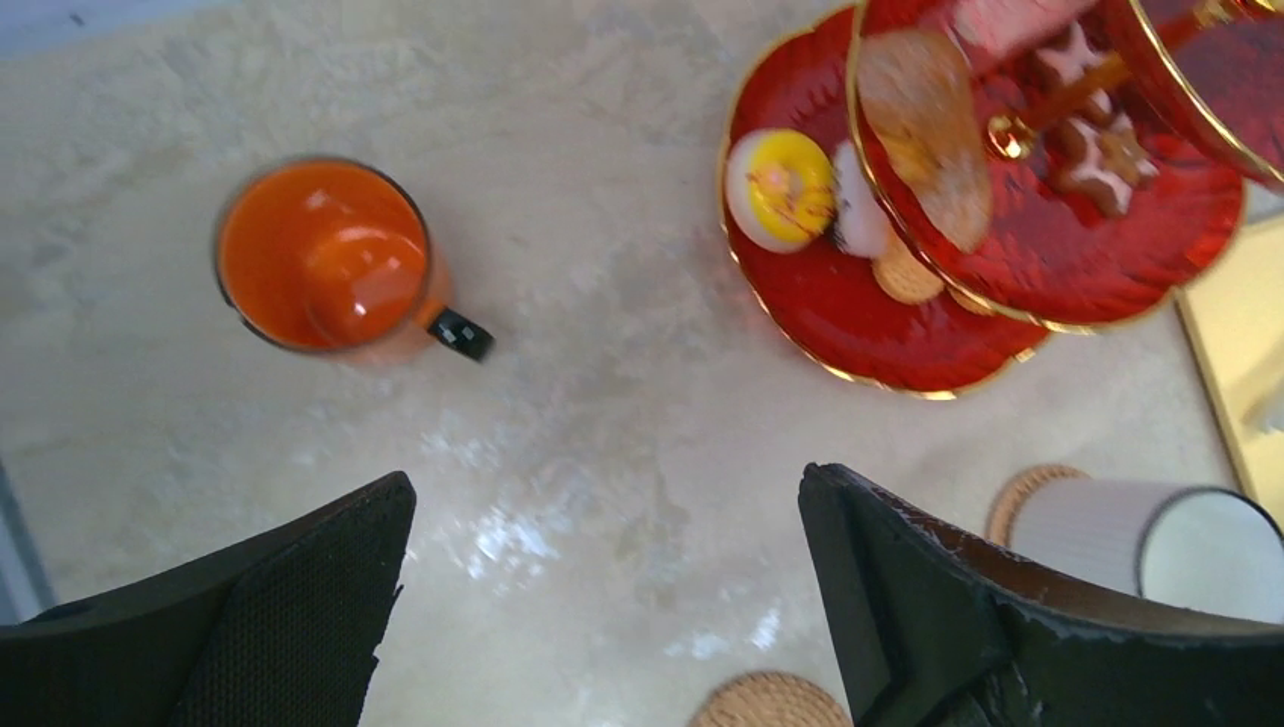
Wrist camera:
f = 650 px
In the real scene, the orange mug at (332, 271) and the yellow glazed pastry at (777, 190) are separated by 9.6 inches, point to point.
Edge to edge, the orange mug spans 3.6 inches.
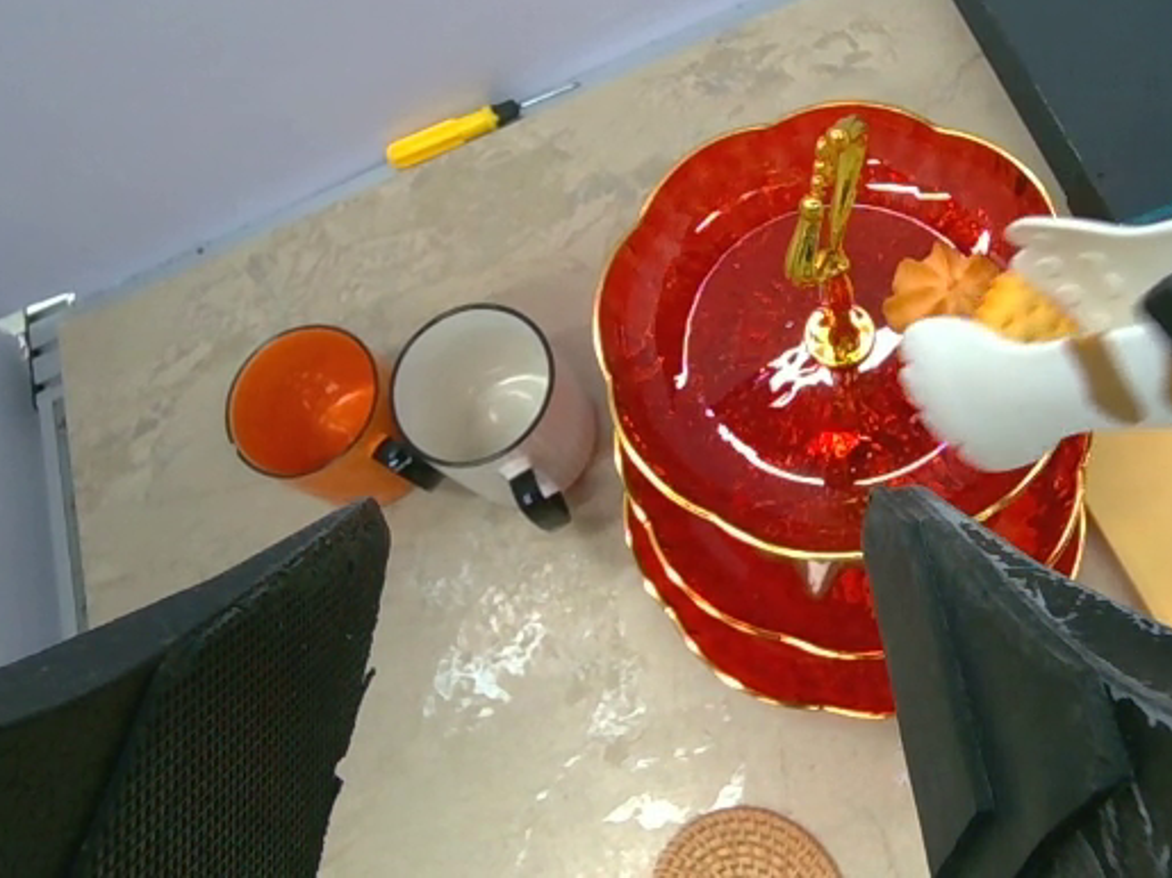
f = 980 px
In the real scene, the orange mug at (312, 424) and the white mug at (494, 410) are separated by 4.3 inches, point to point.
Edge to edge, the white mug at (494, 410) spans 4.5 inches.
